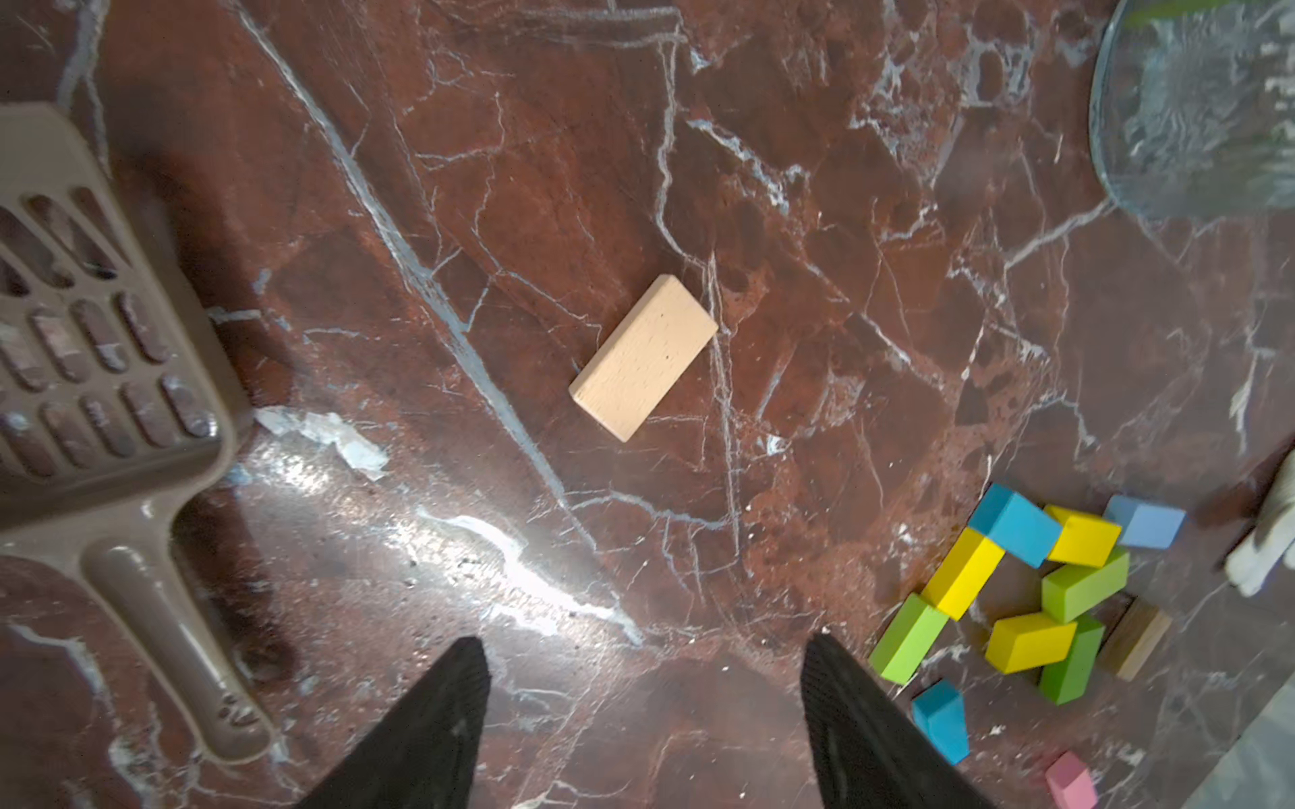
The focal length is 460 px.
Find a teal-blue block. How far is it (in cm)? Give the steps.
Pixel: (1009, 518)
Endpoints: (1002, 546), (1031, 502)
Size in the image = √((1031 - 1002)² + (546 - 502)²) = 53 px
Real size ≈ 3.0 cm
Depth = focal length · real size / size in the image = 460 · 3.0 / 53 = 26.0 cm
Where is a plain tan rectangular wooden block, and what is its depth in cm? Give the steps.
Pixel: (668, 327)
Endpoints: (594, 418), (693, 297)
Size in the image = √((693 - 594)² + (418 - 297)²) = 156 px
Real size ≈ 5.9 cm
Depth = focal length · real size / size in the image = 460 · 5.9 / 156 = 17.4 cm
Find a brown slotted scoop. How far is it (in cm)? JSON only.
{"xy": [123, 402], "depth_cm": 14.5}
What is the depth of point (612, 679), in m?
0.232
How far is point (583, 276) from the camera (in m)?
0.178
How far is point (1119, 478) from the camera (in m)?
0.318
